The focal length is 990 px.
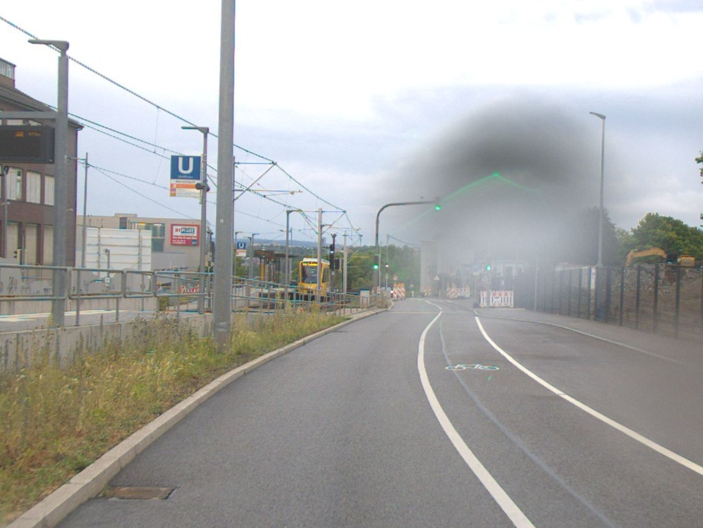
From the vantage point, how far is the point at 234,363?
17299mm

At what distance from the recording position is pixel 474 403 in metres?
12.6

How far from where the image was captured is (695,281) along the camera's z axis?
85.8ft

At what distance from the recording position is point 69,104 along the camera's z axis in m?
15.9

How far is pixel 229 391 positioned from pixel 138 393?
2279 mm

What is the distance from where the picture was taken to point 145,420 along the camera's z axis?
34.0 feet

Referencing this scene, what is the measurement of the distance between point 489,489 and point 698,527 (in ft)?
5.68

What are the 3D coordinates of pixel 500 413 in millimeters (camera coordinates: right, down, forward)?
(1739, 1667, 11428)

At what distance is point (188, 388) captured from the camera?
43.9 ft

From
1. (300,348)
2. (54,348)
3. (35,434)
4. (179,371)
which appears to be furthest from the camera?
(300,348)

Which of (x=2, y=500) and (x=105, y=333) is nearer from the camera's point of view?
(x=2, y=500)

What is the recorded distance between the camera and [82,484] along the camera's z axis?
7.11 metres

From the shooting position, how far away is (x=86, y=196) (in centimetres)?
5835

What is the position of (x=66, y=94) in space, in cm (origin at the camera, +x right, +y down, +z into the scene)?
(-449, -254, 1587)

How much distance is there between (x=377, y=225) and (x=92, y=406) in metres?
54.6

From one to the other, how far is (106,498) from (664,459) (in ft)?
15.4

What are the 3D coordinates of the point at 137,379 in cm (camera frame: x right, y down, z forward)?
(-292, 150, 1361)

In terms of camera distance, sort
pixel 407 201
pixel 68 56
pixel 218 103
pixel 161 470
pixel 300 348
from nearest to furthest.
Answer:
pixel 161 470 → pixel 68 56 → pixel 218 103 → pixel 300 348 → pixel 407 201

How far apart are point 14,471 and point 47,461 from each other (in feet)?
1.81

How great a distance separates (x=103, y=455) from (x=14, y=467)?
3.09ft

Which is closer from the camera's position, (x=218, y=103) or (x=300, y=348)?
(x=218, y=103)

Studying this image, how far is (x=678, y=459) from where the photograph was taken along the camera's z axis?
854cm

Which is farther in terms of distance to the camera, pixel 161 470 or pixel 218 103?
pixel 218 103
